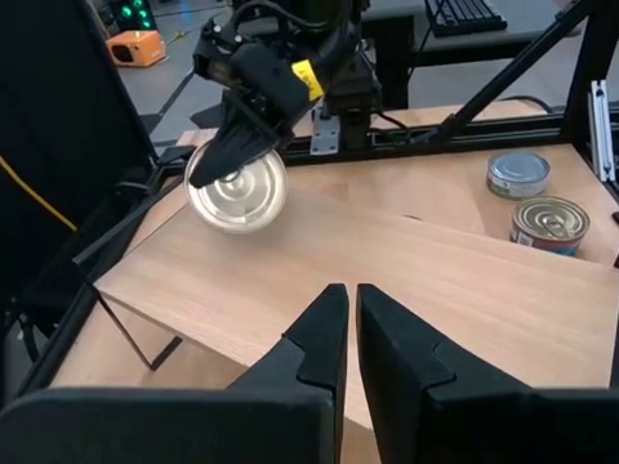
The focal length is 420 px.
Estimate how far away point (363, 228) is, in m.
0.393
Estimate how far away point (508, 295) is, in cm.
31.4
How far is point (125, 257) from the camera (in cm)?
41.4
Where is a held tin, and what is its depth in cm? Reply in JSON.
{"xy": [239, 191], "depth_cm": 37.0}
